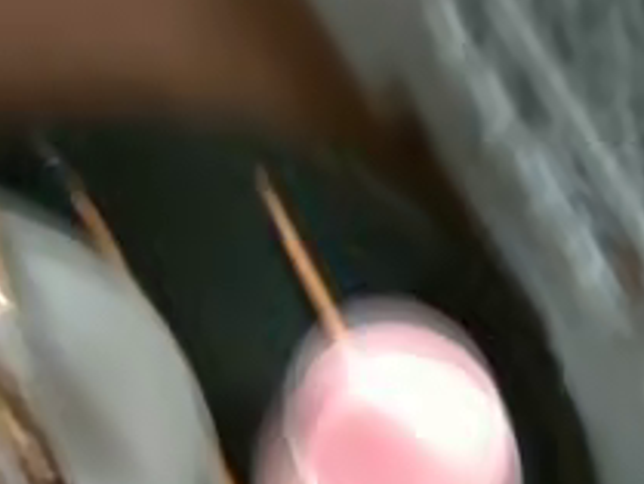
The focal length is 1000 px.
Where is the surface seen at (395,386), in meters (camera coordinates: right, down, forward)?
(0.026, 0.050, 0.342)

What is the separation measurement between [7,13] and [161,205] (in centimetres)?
10.7

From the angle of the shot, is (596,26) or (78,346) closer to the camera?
(78,346)

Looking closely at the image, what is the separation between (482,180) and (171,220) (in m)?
0.136

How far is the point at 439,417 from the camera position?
34.2 cm

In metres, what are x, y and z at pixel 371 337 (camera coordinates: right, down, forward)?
(0.018, 0.033, 0.342)

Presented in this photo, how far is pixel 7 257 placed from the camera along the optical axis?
0.384 m

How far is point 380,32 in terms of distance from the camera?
0.489 m

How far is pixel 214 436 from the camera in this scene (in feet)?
1.298

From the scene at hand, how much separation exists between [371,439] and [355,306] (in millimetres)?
114

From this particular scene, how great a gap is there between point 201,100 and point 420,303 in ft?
0.440

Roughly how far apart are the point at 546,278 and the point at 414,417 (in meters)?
0.117

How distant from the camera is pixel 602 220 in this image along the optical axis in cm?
39.6

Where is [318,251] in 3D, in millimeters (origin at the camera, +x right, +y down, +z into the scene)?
(0, 5, 447)

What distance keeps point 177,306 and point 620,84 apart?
0.844 feet

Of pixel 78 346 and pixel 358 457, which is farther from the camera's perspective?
pixel 78 346

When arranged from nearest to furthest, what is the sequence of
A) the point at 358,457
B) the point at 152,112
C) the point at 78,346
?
the point at 358,457 → the point at 78,346 → the point at 152,112

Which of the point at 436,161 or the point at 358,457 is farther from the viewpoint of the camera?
the point at 436,161

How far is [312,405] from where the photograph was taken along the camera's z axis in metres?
0.329

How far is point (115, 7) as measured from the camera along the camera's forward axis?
47.4 cm

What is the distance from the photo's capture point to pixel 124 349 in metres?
0.388

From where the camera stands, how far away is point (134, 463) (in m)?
0.375

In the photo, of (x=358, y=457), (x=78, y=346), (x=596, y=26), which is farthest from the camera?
(x=596, y=26)
